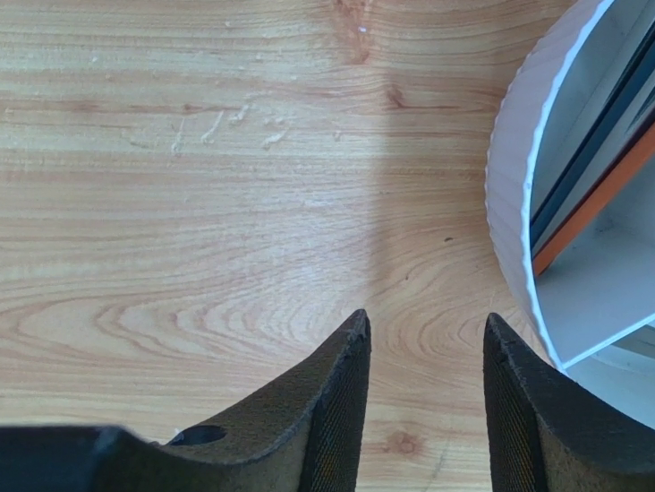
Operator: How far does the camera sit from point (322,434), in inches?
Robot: 3.3in.
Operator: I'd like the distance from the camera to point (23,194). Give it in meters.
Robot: 0.242m.
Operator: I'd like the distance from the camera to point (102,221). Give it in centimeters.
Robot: 24.0cm.
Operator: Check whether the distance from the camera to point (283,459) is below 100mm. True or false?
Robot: True.
